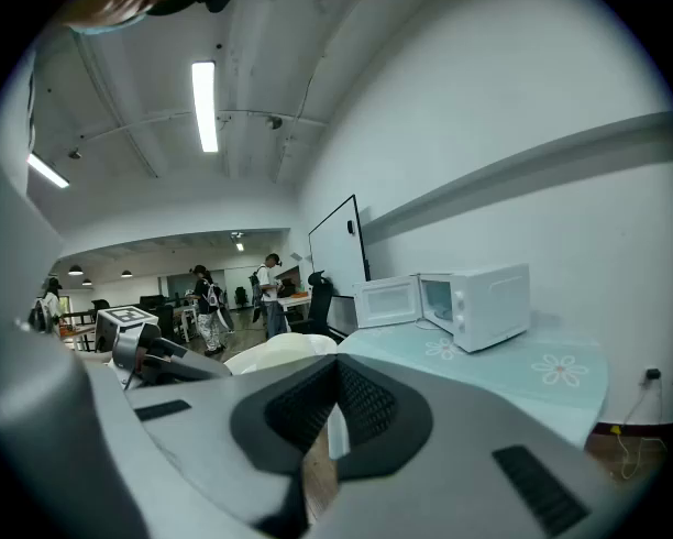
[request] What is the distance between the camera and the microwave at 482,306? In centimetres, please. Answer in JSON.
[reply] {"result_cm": 40.5}
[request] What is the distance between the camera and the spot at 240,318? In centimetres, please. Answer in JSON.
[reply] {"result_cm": 474.2}
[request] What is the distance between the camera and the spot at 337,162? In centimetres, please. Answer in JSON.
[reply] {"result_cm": 184.8}
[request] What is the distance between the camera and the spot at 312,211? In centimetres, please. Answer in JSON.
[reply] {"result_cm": 269.8}
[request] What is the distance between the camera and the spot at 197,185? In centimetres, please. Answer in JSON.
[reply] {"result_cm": 265.4}
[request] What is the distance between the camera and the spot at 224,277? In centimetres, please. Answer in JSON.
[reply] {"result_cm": 484.5}
